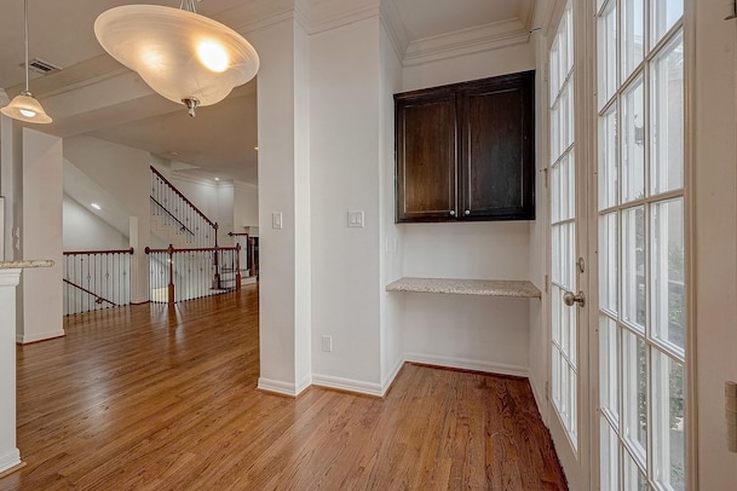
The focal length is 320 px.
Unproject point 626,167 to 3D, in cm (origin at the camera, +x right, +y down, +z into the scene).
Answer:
(78, -24, 96)

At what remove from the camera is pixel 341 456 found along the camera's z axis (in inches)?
66.6

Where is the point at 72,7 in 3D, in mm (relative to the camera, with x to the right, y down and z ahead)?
(-2177, -1748, 2318)

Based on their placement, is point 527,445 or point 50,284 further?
point 50,284

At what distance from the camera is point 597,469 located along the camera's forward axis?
116 cm

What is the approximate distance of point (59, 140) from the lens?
12.8 feet

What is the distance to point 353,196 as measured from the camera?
7.69ft

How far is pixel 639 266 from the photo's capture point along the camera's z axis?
0.88m

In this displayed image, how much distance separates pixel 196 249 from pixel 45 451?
5521mm

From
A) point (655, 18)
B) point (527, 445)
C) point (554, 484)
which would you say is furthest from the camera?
point (527, 445)

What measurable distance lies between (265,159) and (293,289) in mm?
995

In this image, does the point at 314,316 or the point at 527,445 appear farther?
the point at 314,316

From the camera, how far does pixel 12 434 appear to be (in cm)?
162

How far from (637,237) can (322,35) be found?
2.44m

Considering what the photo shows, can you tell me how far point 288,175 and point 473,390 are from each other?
211 centimetres

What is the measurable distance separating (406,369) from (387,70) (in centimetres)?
247

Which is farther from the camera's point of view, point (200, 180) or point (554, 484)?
point (200, 180)

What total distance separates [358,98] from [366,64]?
24cm

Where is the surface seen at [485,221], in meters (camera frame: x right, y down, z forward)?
(0.93, -0.19, 2.53)

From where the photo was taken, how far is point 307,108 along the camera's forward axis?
2430mm

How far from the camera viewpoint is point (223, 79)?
4.90ft

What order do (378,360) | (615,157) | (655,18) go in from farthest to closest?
(378,360)
(615,157)
(655,18)

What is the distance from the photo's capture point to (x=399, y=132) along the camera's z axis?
258 cm
